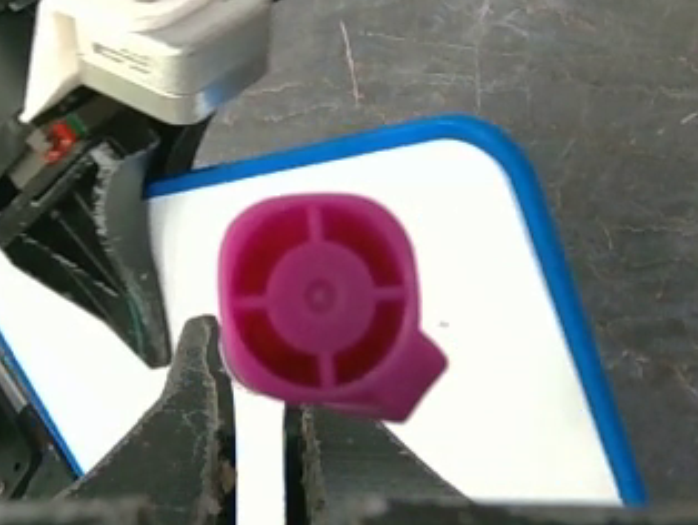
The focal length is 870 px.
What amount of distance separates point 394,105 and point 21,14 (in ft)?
0.86

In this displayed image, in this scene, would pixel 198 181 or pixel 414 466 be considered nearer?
pixel 414 466

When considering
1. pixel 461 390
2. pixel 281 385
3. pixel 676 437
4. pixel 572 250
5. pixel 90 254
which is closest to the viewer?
pixel 281 385

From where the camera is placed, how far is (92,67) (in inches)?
8.96

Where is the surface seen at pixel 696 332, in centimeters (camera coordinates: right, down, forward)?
(14.0, 2.8, 36.6)

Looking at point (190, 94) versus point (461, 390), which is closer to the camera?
point (190, 94)

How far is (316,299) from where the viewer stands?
0.08m

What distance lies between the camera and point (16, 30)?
10.75 inches

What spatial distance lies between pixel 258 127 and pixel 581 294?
0.25m

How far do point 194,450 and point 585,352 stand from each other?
17.5 cm

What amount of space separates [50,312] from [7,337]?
0.05 meters

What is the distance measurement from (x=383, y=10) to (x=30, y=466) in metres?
0.37

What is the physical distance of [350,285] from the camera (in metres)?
0.08

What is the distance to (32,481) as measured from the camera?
56.6cm

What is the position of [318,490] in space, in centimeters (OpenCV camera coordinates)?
(-0.3, 2.1, 7.9)

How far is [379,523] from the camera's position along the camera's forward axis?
0.120 feet

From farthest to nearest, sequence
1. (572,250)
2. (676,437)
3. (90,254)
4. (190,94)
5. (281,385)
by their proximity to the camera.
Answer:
(572,250), (676,437), (90,254), (190,94), (281,385)

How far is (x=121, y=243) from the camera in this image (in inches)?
11.69

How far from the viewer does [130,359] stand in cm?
35.7

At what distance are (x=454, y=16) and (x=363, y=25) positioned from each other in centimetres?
6.6

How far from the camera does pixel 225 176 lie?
27.4 centimetres

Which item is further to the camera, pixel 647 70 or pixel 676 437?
pixel 647 70

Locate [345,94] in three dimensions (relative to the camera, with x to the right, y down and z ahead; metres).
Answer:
(-0.003, -0.102, 0.524)
